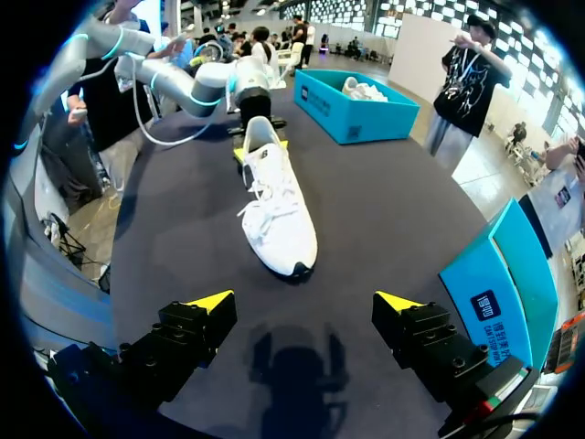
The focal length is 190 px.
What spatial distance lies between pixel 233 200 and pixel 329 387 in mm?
371

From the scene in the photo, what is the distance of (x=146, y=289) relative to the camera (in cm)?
24.6

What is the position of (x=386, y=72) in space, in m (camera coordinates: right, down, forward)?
(2.774, -5.237, 4.640)

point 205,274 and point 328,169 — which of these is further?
point 328,169

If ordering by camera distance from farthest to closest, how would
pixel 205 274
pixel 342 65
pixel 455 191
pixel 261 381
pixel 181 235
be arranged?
pixel 342 65
pixel 455 191
pixel 181 235
pixel 205 274
pixel 261 381

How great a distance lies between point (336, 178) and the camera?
419 millimetres

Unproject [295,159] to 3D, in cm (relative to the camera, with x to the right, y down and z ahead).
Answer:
(-2.4, -15.8, 44.8)

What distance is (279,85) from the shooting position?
1.697 m

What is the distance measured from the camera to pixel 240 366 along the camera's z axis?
0.683ft

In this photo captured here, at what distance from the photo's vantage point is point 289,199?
0.878ft

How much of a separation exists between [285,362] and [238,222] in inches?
9.84

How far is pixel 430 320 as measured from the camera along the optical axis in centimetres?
6.4

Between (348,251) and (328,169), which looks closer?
(348,251)

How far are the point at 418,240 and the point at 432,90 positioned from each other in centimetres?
579.9

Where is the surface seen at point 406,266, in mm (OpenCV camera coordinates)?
(184, 76, 312)

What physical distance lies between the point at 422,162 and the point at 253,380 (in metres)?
0.682

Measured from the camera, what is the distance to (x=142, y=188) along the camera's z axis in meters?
0.374

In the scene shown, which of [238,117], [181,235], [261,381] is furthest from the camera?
[238,117]

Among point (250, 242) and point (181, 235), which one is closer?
point (250, 242)

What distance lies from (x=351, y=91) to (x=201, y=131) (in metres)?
0.556

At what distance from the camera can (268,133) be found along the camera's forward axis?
341mm

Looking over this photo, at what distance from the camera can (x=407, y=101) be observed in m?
0.490

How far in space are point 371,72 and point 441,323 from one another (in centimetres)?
684.0
